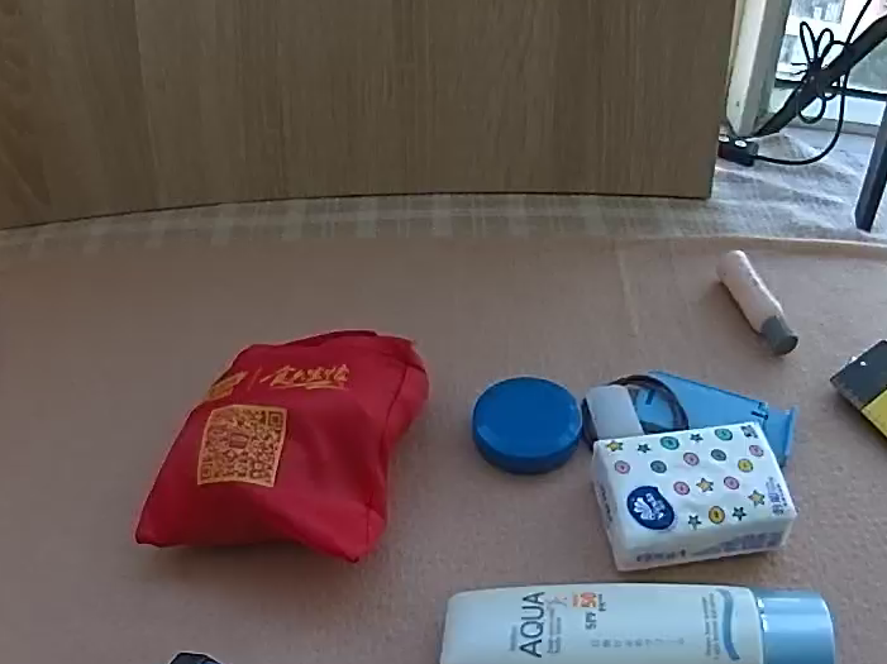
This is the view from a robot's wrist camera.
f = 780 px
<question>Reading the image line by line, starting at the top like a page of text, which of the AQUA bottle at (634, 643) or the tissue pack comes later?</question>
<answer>the AQUA bottle</answer>
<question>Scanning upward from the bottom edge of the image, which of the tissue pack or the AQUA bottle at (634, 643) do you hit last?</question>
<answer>the tissue pack</answer>
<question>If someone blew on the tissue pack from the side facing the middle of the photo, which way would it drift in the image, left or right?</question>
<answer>right</answer>
